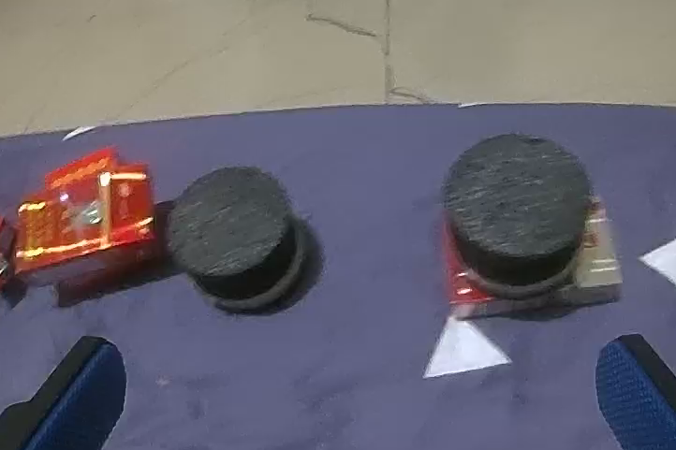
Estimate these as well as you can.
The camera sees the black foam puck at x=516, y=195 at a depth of 27.3 cm.
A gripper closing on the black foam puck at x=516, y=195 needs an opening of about 6.9 cm.
